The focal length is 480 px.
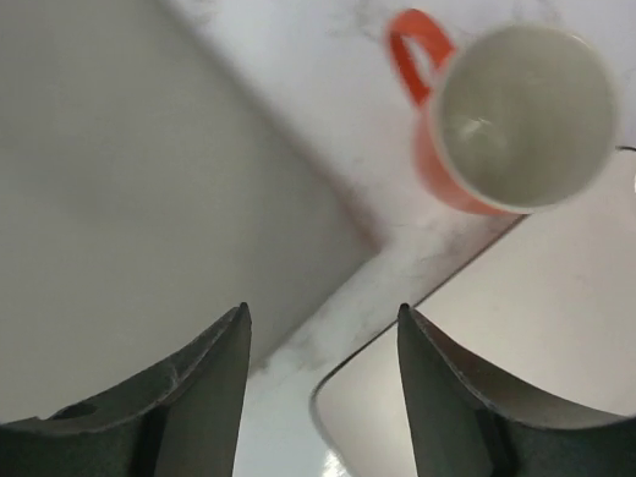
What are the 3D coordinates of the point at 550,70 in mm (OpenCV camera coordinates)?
(109, -79, 222)

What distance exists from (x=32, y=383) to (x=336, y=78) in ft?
0.904

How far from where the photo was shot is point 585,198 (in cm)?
29.9

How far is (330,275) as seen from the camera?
30.3 centimetres

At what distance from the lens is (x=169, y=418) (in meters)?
0.073

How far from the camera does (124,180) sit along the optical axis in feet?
0.996

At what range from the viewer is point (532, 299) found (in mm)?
299

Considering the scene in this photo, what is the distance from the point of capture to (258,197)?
0.297 m

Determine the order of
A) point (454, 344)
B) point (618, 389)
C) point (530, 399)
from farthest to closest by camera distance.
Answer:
point (618, 389) > point (454, 344) > point (530, 399)

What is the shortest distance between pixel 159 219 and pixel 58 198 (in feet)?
0.223

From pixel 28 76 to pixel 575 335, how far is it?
385mm

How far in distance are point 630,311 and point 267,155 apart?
0.250 meters

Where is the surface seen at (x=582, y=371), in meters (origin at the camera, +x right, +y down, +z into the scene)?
(0.169, 0.085, 0.296)

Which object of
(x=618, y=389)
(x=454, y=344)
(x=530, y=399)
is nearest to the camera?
(x=530, y=399)

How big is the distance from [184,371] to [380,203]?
8.93 inches

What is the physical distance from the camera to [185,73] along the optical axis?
1.002ft

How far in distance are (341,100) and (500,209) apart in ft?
0.478

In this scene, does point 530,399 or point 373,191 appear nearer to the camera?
point 530,399

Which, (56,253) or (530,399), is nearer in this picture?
(530,399)

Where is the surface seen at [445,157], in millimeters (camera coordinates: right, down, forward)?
(54, -34, 202)

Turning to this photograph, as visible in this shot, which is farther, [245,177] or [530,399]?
[245,177]

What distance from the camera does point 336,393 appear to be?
30.5 centimetres

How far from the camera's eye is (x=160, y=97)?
30.2 centimetres
